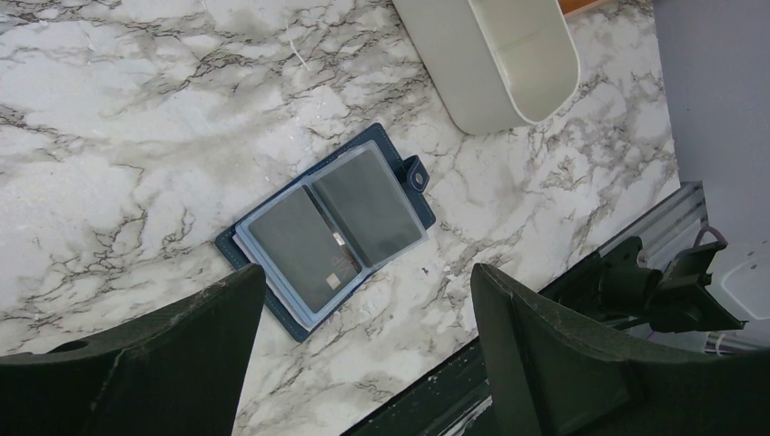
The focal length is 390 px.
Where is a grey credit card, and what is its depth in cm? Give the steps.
Pixel: (292, 233)
Opposite edges: (274, 205), (338, 291)
Size in pixels = √((338 − 274)² + (291 − 205)²) = 107 px
Real size ≈ 8.4 cm
Depth = focal length × real size / size in pixels = 390 × 8.4 / 107 = 30.6 cm
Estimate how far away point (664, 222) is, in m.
0.61
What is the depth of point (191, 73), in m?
0.26
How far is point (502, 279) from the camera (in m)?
0.12
